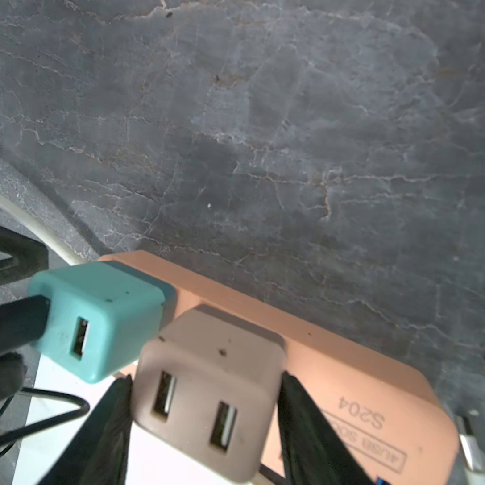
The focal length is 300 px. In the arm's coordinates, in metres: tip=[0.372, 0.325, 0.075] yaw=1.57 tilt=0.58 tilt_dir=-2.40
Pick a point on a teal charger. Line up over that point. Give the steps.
Teal charger: pixel (111, 304)
Going straight down, the gripper lands at: (207, 391)
Offset right in the image ≈ -0.031 m
Offset up in the image ≈ 0.024 m
Image right, in the arm's axes = (cos(yaw), sin(yaw)) = (cos(1.57), sin(1.57)) = (0.001, 1.000)
Image up, in the arm's axes = (-sin(yaw), cos(yaw)) = (-1.000, 0.001)
Move = offset right * image right + offset up * image up = -0.031 * (0.001, 1.000) + 0.024 * (-1.000, 0.001) = (-0.024, -0.031) m
New position = tip + move = (0.372, 0.325) + (-0.024, -0.031) = (0.348, 0.294) m
Distance to move = sqrt((-0.024)^2 + (-0.031)^2) = 0.039 m
Lined up before the move (within 0.02 m)? 0.039 >= 0.02, so no
